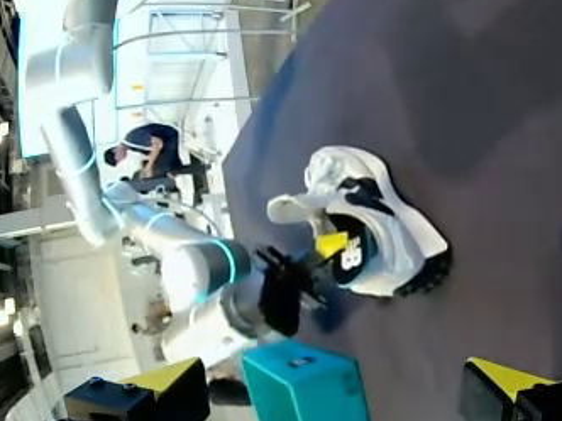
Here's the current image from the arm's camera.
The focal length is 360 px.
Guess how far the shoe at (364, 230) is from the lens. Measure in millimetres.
429 millimetres.
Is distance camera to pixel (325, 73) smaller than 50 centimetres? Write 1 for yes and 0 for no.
0
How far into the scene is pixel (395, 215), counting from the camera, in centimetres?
43.3 centimetres.
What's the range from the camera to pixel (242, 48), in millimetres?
3245 millimetres.
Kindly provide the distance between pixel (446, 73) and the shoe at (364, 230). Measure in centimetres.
21.7 centimetres.
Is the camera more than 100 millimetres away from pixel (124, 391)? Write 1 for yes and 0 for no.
0
